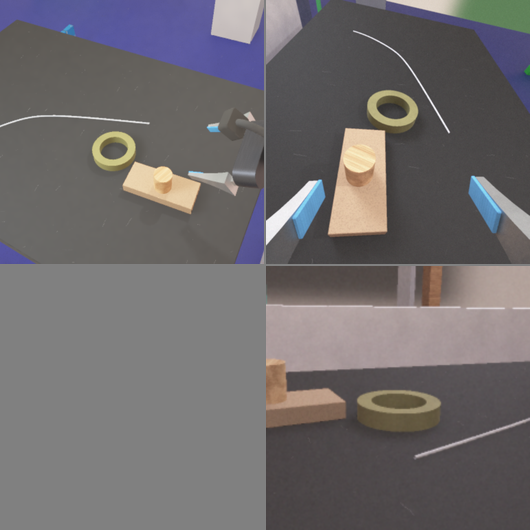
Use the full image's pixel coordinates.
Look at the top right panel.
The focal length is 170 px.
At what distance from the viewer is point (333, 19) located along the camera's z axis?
0.654 metres

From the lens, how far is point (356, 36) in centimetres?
60.0

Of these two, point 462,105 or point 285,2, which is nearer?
point 462,105

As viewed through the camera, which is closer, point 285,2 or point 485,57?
point 485,57

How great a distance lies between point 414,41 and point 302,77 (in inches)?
17.81

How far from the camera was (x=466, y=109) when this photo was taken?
451 mm

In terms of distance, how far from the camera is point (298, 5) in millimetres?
2133

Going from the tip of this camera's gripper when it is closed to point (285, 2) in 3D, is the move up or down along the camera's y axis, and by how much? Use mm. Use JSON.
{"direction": "up", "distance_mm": 623}

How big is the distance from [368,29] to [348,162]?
63.2cm

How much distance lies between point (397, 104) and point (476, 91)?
27.3 cm

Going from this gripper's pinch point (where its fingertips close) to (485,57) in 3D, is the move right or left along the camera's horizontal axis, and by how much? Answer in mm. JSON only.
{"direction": "right", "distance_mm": 364}

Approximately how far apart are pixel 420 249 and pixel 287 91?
0.407 metres

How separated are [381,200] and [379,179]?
3.1 cm

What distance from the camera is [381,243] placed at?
0.759ft

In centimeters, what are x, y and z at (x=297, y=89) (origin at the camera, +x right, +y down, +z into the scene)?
(-23.2, -9.7, 38.4)

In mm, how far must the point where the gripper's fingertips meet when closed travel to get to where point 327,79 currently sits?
393

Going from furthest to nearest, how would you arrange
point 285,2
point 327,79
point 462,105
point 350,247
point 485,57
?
point 285,2, point 485,57, point 462,105, point 327,79, point 350,247

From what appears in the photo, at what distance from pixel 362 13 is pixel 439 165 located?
0.774 meters

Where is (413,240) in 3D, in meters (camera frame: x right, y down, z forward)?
(0.022, 0.157, 0.240)

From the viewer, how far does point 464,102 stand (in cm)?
47.1

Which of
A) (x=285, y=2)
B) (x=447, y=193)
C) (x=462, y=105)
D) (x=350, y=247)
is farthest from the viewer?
(x=285, y=2)

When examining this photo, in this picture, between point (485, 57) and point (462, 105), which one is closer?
point (462, 105)

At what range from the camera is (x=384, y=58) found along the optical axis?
0.539 meters

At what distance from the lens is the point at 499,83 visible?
1.889 feet

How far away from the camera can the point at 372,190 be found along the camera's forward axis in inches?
9.82

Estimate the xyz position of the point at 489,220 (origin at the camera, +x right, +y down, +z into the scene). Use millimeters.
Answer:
(54, 53, 99)

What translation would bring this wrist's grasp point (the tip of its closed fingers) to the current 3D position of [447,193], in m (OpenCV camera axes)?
(0.089, 0.067, 0.171)
